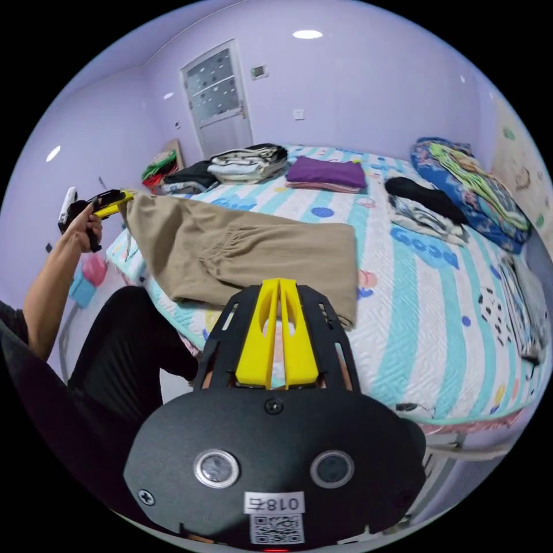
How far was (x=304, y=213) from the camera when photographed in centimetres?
47.9

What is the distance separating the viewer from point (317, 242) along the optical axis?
32.3 cm

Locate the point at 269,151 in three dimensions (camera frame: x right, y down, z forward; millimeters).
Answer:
(-39, -590, 594)

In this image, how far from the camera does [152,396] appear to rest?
25.6 cm

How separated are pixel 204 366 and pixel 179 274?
351 millimetres

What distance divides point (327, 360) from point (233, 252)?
30.9cm

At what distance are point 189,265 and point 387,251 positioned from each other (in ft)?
1.580

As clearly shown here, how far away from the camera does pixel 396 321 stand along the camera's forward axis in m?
0.234

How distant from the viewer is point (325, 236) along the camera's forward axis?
0.337 meters

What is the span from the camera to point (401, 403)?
170 mm

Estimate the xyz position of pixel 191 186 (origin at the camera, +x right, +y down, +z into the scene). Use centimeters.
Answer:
(-45.4, -49.5, 69.1)

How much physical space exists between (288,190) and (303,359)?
0.658 meters

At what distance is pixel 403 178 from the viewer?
0.447 metres

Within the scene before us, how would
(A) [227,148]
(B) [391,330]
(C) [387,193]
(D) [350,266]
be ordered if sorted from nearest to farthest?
(B) [391,330] < (D) [350,266] < (C) [387,193] < (A) [227,148]

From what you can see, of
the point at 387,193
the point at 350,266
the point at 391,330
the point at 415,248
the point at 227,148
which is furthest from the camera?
the point at 227,148

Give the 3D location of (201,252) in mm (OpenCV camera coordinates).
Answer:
(-187, -73, 366)

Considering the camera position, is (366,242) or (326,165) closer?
(366,242)

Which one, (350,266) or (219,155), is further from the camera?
(219,155)

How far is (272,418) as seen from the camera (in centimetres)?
4.1

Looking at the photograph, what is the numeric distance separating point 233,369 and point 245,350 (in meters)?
0.011

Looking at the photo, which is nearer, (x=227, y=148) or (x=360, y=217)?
(x=360, y=217)

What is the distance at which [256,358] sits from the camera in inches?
2.61

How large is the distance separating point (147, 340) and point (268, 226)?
418 mm
